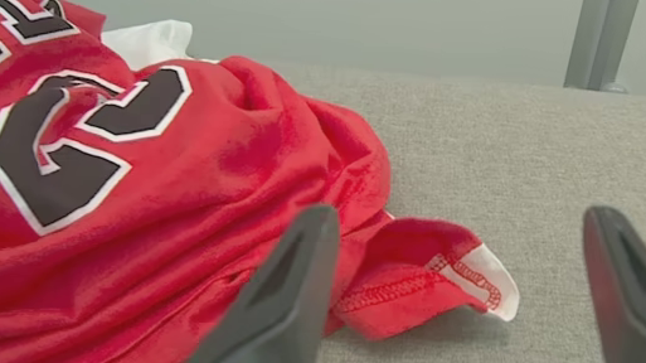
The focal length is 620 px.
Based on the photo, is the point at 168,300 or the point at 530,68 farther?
the point at 530,68

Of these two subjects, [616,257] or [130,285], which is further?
[130,285]

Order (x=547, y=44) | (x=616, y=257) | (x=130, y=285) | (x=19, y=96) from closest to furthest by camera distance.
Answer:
(x=616, y=257), (x=130, y=285), (x=19, y=96), (x=547, y=44)

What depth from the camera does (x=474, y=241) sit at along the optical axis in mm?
214

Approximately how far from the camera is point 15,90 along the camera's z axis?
0.847 feet

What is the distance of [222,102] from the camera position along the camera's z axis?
0.778 feet

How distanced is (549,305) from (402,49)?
1.772 ft

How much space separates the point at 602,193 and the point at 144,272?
216 mm

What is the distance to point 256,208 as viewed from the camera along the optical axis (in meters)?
0.23

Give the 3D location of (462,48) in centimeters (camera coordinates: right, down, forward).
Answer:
(16.7, -15.9, 73.0)

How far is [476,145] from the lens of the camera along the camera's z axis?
0.33 m

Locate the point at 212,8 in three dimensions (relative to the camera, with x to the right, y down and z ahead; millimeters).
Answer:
(-118, -189, 714)

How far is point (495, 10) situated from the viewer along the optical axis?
698mm

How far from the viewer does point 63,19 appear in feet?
0.91

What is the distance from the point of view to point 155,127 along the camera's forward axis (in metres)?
0.24

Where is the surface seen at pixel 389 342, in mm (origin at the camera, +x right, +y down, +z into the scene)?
(24, 58, 222)

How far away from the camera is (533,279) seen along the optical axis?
0.24 m

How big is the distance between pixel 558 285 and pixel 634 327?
0.18 metres

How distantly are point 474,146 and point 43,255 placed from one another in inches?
8.52

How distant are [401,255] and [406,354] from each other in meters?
0.04

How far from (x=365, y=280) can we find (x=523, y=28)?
58.4cm

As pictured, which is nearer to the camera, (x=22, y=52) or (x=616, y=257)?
(x=616, y=257)

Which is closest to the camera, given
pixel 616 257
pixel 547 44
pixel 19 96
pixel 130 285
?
pixel 616 257
